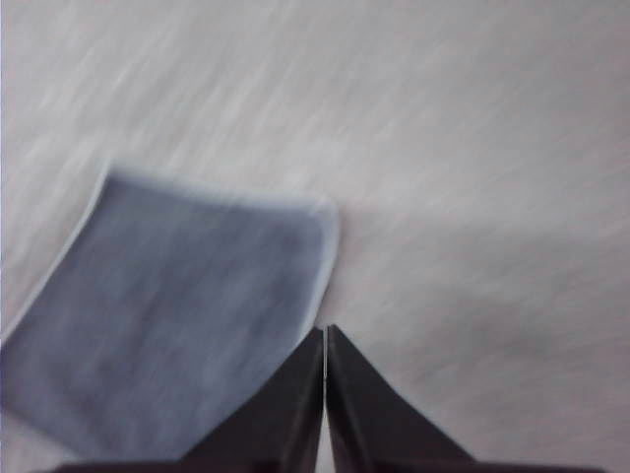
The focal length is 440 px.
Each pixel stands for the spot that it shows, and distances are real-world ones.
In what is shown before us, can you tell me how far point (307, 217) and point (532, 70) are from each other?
21.5 cm

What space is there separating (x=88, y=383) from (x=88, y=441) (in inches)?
1.57

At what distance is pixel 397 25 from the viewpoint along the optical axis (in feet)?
1.404

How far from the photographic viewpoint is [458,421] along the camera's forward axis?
0.822ft

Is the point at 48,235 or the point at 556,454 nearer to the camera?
the point at 556,454

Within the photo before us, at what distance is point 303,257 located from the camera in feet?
1.076

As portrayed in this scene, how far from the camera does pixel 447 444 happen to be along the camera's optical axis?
0.233ft

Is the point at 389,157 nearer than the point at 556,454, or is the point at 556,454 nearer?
the point at 556,454

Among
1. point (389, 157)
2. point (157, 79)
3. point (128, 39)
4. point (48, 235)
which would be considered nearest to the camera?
point (389, 157)

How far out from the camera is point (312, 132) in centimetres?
38.7

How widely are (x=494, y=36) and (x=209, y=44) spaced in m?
0.296

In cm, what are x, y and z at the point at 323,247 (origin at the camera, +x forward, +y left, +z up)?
(32.8, 0.0, -0.9)

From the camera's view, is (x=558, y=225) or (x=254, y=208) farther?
(x=254, y=208)

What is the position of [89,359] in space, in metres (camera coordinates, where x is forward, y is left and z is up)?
(0.329, 0.172, -0.091)

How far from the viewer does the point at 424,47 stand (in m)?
0.403

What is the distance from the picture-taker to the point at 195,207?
380 mm

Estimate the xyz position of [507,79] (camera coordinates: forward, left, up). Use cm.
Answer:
(36.0, -14.8, 12.5)

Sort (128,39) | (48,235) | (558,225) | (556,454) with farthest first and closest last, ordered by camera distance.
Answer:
(128,39), (48,235), (558,225), (556,454)

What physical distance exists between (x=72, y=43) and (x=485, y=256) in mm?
575

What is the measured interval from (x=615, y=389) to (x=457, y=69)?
0.267 meters

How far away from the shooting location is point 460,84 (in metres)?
0.370

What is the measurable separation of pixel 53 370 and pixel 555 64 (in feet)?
1.481

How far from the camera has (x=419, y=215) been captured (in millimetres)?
320
